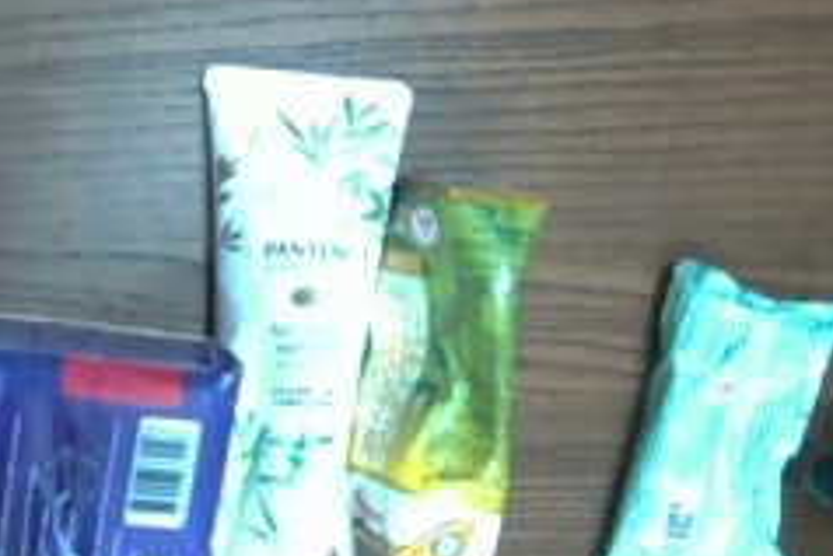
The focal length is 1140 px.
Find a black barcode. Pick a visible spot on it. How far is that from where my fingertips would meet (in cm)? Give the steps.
Where the fingertips would meet: at (382, 547), depth ≈ 9.5 cm
Black barcode: at (166, 449), depth ≈ 35.1 cm
Ahead = object depth - fingertip depth = 35.1 - 9.5 = 25.6 cm
Right of the fingertips ≈ -6.9 cm
Down from the fingertips ≈ 6.0 cm
Total distance = √(ahead² + right² + down²) = √(25.6² + (-6.9)² + 6.0²) = 27.2 cm
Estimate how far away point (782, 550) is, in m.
0.479
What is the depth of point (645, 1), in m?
0.478
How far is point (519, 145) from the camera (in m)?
0.456
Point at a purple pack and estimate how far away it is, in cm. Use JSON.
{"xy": [19, 473], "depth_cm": 33.5}
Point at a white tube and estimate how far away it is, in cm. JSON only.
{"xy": [306, 127], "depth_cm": 41.2}
